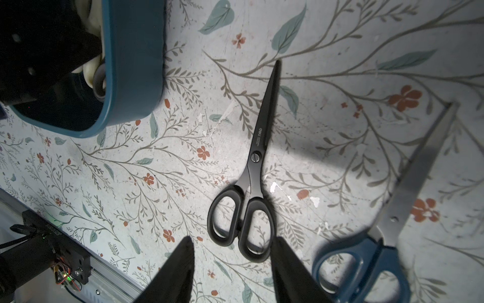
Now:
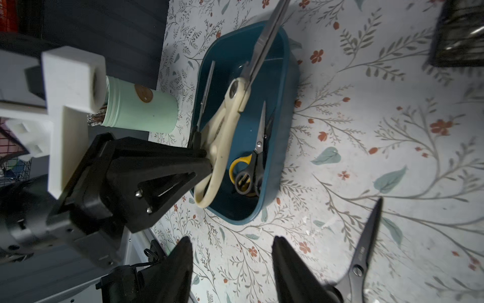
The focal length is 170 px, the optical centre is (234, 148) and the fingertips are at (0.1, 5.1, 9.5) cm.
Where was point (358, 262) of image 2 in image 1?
[256, 148]
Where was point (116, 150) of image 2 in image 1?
out of view
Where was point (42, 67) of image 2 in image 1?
out of view
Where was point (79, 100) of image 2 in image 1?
out of view
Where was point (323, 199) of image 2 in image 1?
[218, 84]
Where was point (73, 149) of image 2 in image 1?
out of view
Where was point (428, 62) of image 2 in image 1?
out of view
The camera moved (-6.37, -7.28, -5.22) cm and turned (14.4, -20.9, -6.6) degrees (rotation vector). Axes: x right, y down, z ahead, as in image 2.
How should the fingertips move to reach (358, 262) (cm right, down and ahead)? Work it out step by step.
In image 1: (256, 148)
Lens distortion: small, but non-square pixels can throw off triangulation
Estimated depth ≈ 18.4 cm
Right of the camera ≈ 13.5 cm
Down from the camera ≈ 11.6 cm
From the fingertips = (right, down, depth) − fingertips = (13.5, 11.6, 18.4) − (0.1, 5.1, 9.5) = (13.4, 6.5, 8.9) cm
Between the fingers? no
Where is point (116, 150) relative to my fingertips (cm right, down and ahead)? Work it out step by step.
In image 1: out of view, so can't triangulate
Estimated depth ≈ 14.4 cm
Right of the camera = (x − centre x) × depth ÷ focal length = (116 − 234) × 14.4 ÷ 170 = -10.0 cm
Down from the camera = (y − centre y) × depth ÷ focal length = (150 − 148) × 14.4 ÷ 170 = 0.2 cm
From the fingertips = (right, down, depth) − fingertips = (-10.0, 0.2, 14.4) − (0.1, 5.1, 9.5) = (-10.1, -4.9, 4.9) cm
Between the fingers? no
